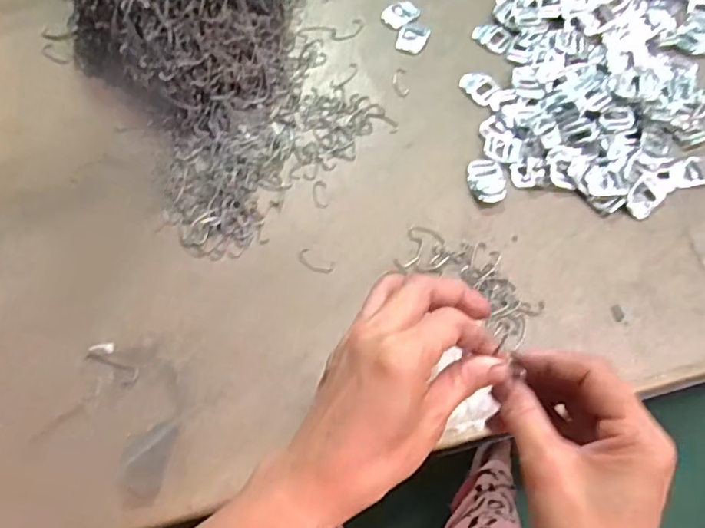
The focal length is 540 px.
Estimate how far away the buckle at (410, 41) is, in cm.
56.2
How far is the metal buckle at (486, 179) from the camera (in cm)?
49.3
